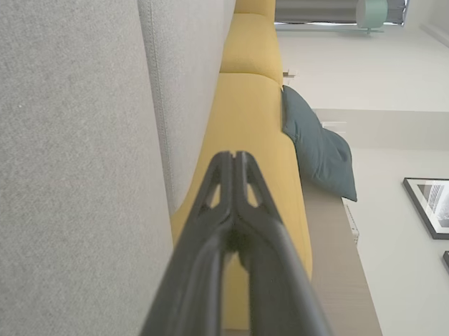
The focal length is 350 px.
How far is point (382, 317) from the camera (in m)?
1.250
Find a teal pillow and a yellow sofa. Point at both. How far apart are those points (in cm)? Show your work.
Teal pillow: at (320, 149), depth ≈ 139.6 cm
Yellow sofa: at (245, 124), depth ≈ 130.2 cm
Gap in the image plane ≈ 31.5 cm
Depth gap = 139.6 - 130.2 = 9.4 cm
Distance = √(gap in the image plane² + depth gap²) = √(31.5² + 9.4²) = 32.9 cm
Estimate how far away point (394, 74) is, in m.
2.542
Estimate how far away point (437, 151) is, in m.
2.174
